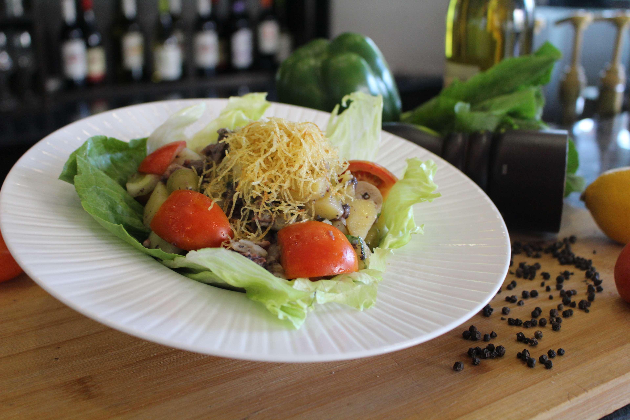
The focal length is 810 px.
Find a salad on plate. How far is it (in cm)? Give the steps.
Position in the image: (261, 202)
Endpoints: (59, 177), (421, 227)
Apparent size = √((421 - 59)² + (227 - 177)²) = 365 px
Real size ≈ 21.0 cm
Distance = focal length × real size / apparent size = 810 × 21.0 / 365 = 46.6 cm
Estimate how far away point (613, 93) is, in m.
0.92
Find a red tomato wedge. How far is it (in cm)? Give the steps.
Position in the image: (191, 221)
Endpoints: (155, 213), (233, 233)
Apparent size = √((233 - 155)² + (233 - 213)²) = 81 px
Real size ≈ 4.3 cm
Distance = focal length × real size / apparent size = 810 × 4.3 / 81 = 43.0 cm
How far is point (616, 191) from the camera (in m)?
0.54
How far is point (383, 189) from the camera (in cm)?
51.5
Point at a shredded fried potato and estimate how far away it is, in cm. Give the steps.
Position in the image: (273, 174)
Endpoints: (216, 201), (332, 147)
Apparent size = √((332 - 216)² + (201 - 147)²) = 128 px
Real size ≈ 7.4 cm
Distance = focal length × real size / apparent size = 810 × 7.4 / 128 = 46.8 cm
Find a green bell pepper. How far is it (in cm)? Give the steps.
Position in the image: (338, 75)
Endpoints: (277, 72), (393, 77)
Apparent size = √((393 - 277)² + (77 - 72)²) = 116 px
Real size ≈ 10.0 cm
Distance = focal length × real size / apparent size = 810 × 10.0 / 116 = 69.8 cm
